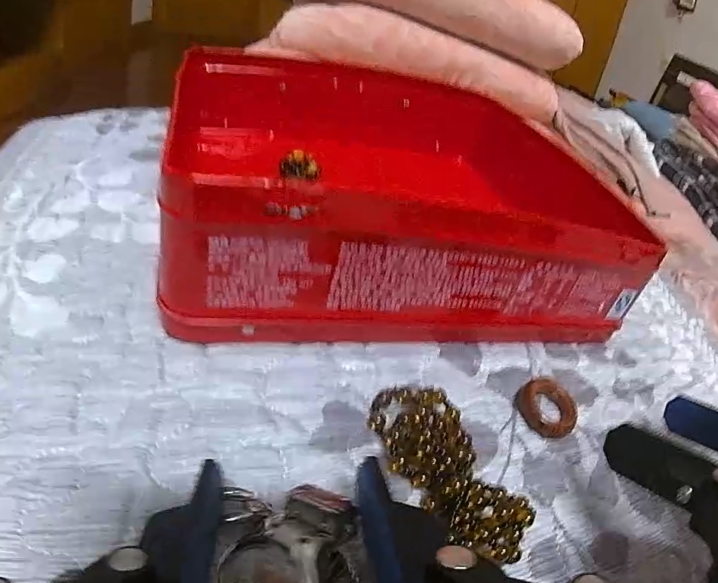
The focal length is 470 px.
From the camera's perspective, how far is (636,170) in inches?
33.26

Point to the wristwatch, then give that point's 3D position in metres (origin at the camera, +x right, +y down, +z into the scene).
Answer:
(267,581), at (-0.019, 0.066, 0.089)

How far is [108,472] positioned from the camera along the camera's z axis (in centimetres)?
11.6

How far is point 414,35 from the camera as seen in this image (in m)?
0.840

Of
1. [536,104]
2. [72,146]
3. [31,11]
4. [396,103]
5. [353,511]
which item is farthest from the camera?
[31,11]

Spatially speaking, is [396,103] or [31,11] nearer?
[396,103]

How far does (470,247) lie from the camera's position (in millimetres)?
170

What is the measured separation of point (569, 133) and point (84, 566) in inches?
42.26

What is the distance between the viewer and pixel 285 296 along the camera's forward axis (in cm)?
16.2

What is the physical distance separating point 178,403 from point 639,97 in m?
3.346

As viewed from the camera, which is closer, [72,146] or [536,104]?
[72,146]

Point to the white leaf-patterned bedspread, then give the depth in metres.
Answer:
[26, 367], 0.134 metres

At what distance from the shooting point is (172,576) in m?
0.064

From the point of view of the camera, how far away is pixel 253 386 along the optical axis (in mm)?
158

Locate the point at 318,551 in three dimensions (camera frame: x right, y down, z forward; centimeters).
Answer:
(-0.8, 6.2, 9.8)

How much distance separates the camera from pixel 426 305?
18.4cm

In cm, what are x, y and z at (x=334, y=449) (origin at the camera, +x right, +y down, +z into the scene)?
(-0.8, 5.2, 14.6)

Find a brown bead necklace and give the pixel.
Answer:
[442, 458]

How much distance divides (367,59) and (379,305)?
84.0 cm

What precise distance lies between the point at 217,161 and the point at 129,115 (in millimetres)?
120
